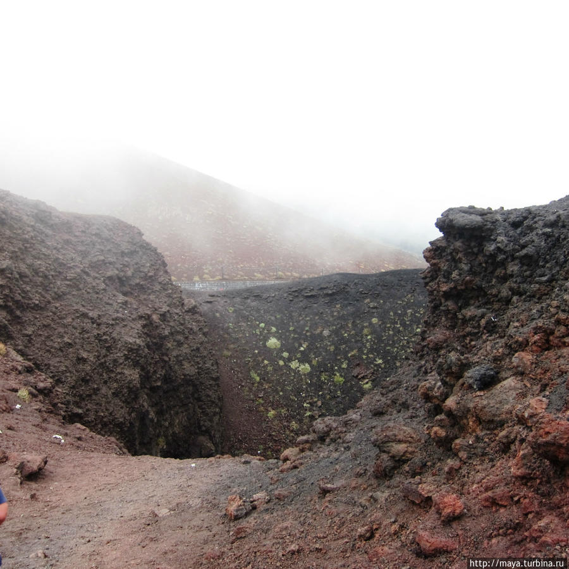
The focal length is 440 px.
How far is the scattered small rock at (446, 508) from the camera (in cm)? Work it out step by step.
Edge pixels: (441, 492), (455, 519)
True size ~ 25.4 cm
Size in the image = sqrt((455 - 441)**2 + (519 - 492)**2) = 30 px
Depth = focal length * true size / size in the image = 440 * 25.4 / 30 = 372.5 cm
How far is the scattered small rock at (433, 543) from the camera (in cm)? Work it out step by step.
Edge pixels: (414, 536), (456, 549)
True size ~ 33.0 cm
Size in the image = sqrt((456 - 414)**2 + (549 - 536)**2) = 44 px
Depth = focal length * true size / size in the image = 440 * 33.0 / 44 = 330.0 cm
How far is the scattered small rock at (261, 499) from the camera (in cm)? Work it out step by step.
Edge pixels: (251, 505), (270, 496)
True size ~ 27.1 cm
Size in the image = sqrt((270 - 251)**2 + (505 - 496)**2) = 21 px
Depth = focal length * true size / size in the image = 440 * 27.1 / 21 = 567.8 cm
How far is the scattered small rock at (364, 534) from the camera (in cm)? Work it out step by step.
Edge pixels: (357, 533), (374, 533)
True size ~ 15.8 cm
Size in the image = 374 - 357 = 17 px
Depth = focal length * true size / size in the image = 440 * 15.8 / 17 = 408.9 cm
